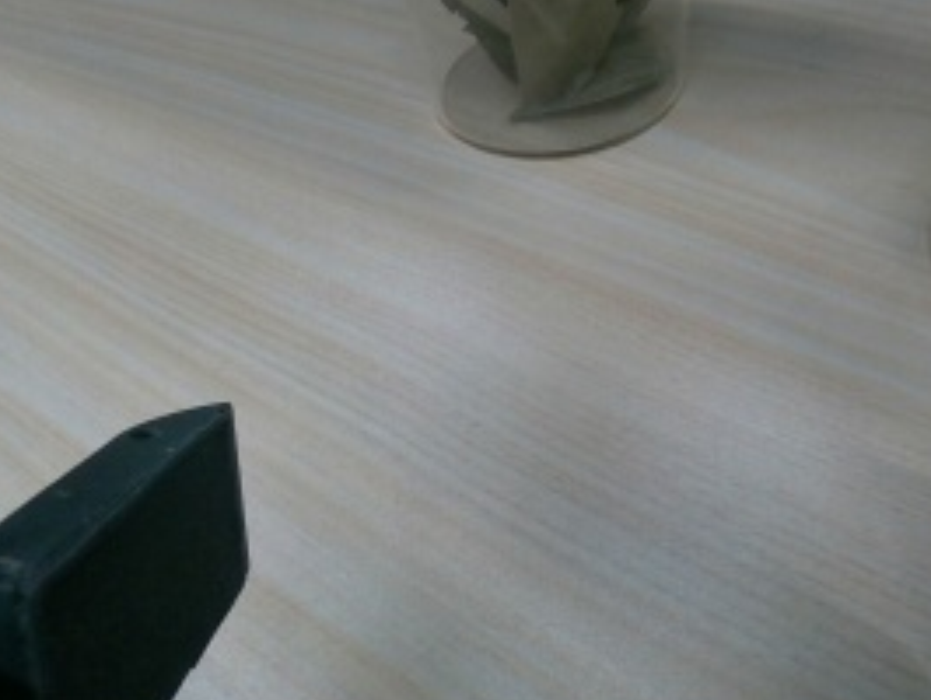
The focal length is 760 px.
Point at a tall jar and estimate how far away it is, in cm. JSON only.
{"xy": [558, 36], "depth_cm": 16.0}
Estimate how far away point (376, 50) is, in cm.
21.5
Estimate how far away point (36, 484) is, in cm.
13.8
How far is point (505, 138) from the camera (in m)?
0.178
